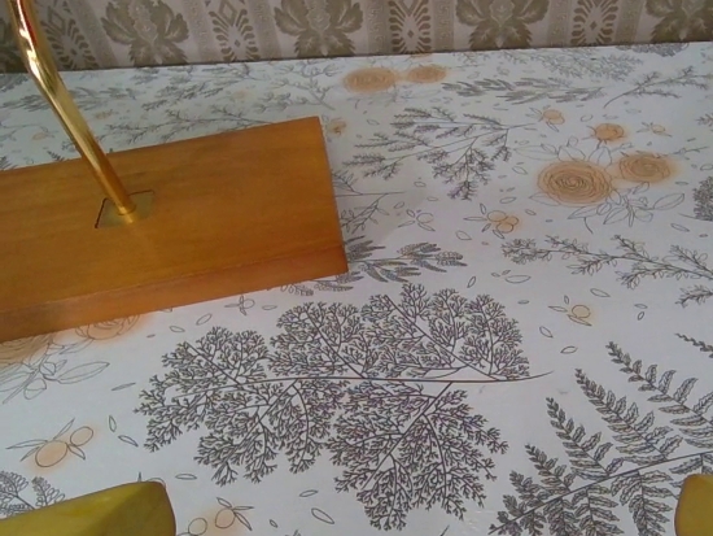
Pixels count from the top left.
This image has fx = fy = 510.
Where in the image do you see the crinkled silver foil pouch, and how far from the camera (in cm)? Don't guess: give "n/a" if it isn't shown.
n/a
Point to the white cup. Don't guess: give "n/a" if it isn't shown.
n/a
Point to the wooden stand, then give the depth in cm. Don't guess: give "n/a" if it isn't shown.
column 169, row 219, 25 centimeters
